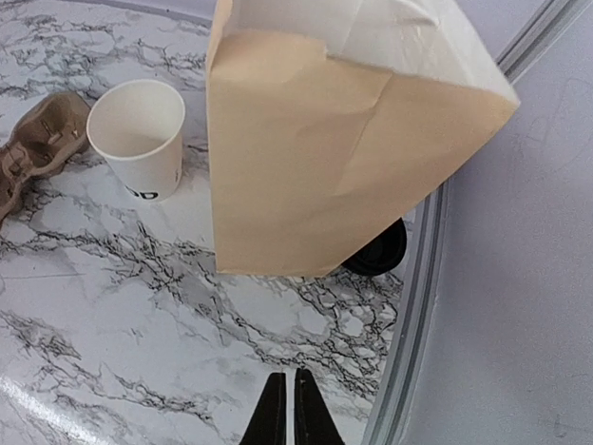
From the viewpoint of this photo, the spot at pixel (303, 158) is 13 cm away.
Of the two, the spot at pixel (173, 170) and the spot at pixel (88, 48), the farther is the spot at pixel (88, 48).
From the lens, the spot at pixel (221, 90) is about 10 cm away.
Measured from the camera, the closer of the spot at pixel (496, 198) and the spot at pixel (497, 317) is the spot at pixel (497, 317).
